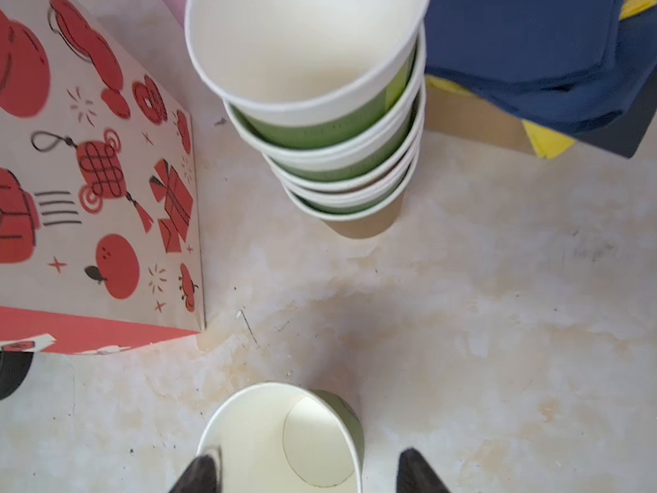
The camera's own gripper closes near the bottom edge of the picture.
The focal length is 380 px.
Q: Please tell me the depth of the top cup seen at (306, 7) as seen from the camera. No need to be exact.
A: 169 mm.
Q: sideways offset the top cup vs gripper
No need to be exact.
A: 4 mm to the right.
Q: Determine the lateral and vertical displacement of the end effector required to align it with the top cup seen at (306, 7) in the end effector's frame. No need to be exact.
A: 4 mm to the right; 103 mm up.
